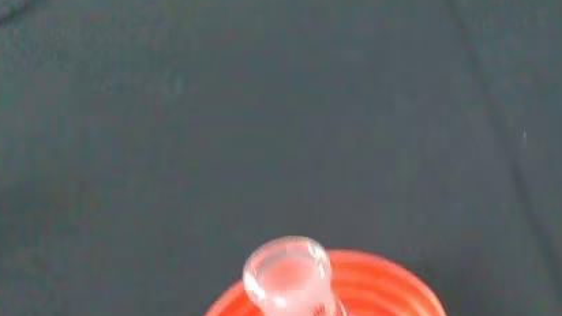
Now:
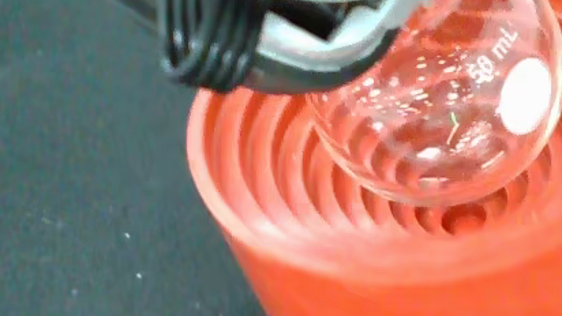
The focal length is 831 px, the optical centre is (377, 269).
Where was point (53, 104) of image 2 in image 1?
[69, 285]
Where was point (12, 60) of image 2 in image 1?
[34, 243]
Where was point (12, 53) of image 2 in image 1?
[33, 237]
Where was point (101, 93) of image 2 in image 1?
[103, 279]
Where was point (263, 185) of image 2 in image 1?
out of view
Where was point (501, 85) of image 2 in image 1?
out of view
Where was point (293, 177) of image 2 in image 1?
out of view
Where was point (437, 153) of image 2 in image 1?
out of view
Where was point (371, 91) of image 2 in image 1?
out of view
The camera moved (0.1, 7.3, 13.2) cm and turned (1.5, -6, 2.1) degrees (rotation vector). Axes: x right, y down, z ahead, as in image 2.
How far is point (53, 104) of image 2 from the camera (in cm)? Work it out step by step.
In image 1: (69, 285)
Lens distortion: small
Without the rotation = (69, 285) rotated by (-1.5, 6, -2.1) degrees = (165, 315)
Shift in y = 315 − 104 = 211 px
Pixels from centre = 315 − 269 = 46 px
Depth = (focal length × move down − pixels from centre × move ahead) ÷ shift = (831 × 7.3 − 46 × 13.2) ÷ 211 = (6066.3 − 607.2) ÷ 211 = 5459.1 ÷ 211 = 25.9 cm
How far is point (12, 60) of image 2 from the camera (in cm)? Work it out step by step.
In image 1: (34, 243)
Lens distortion: small
Without the rotation = (34, 243) rotated by (-1.5, 6, -2.1) degrees = (132, 276)
Shift in y = 276 − 60 = 216 px
Pixels from centre = 276 − 269 = 7 px
Depth = (focal length × move down − pixels from centre × move ahead) ÷ shift = (831 × 7.3 − 7 × 13.2) ÷ 216 = (6066.3 − 92.4) ÷ 216 = 5973.9 ÷ 216 = 27.7 cm
